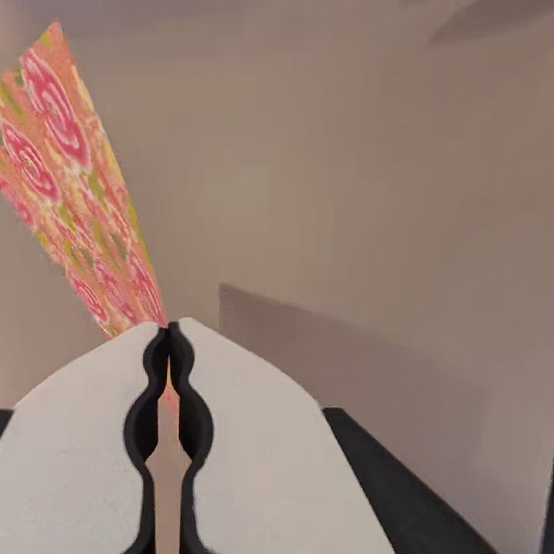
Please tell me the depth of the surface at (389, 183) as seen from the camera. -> That's 14 inches.
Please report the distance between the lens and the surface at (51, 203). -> The depth is 5 inches.
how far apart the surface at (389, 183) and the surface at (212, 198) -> Around 5 inches, point to point.
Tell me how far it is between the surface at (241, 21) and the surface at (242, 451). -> My estimate is 15 inches.
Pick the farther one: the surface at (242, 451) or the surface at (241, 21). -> The farther one is the surface at (241, 21).
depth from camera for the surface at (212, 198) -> The surface at (212, 198) sits about 15 inches away.
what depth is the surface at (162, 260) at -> It's 15 inches away.
